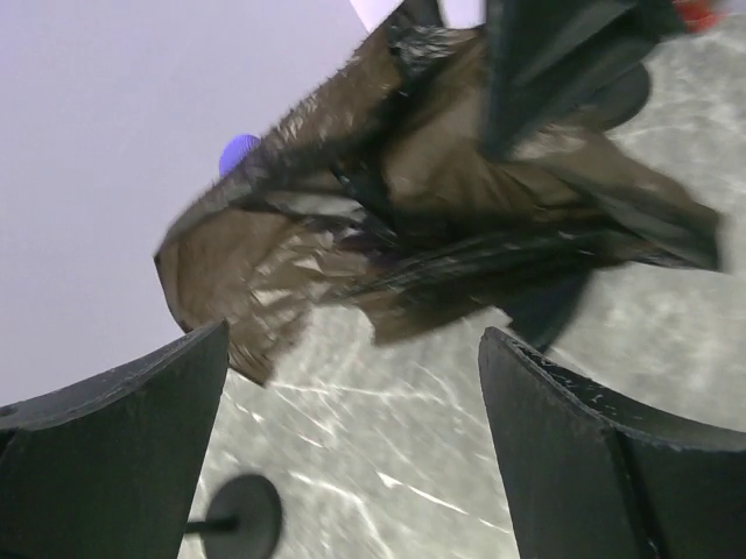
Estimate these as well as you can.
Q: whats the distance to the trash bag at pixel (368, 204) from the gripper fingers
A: 0.117m.
